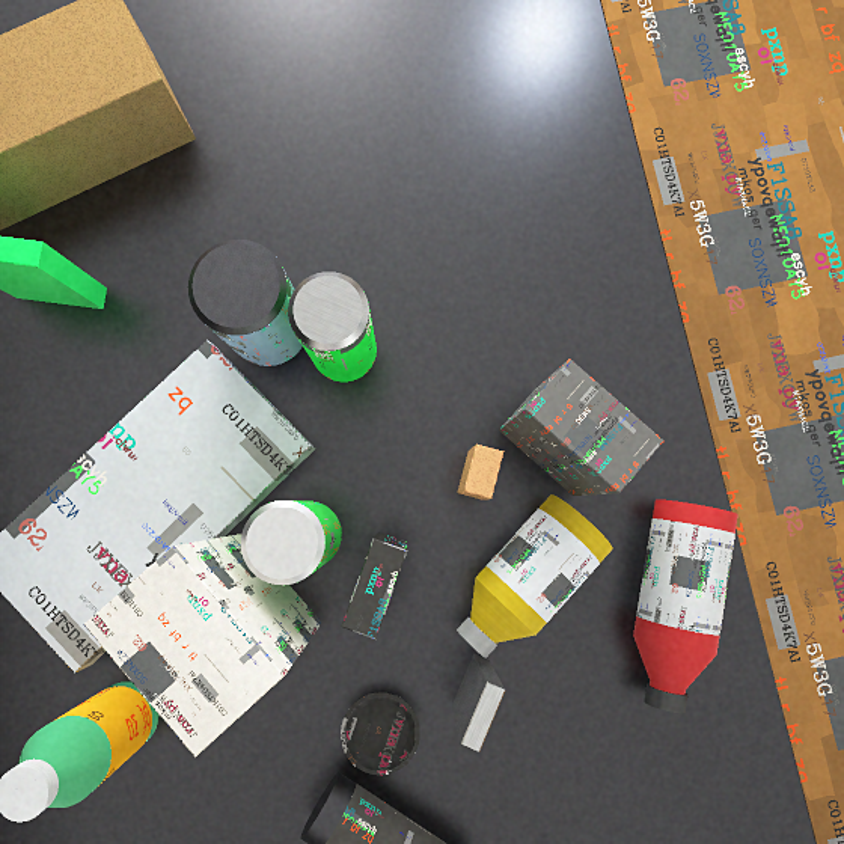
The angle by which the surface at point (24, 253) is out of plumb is 90°.
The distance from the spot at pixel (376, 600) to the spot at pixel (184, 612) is 13 cm.
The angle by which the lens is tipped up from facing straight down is 6°.
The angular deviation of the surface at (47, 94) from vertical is 90°.
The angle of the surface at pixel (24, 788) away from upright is 90°.
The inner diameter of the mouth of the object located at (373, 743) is 5 cm.
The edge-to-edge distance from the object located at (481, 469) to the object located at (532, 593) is 3 cm.
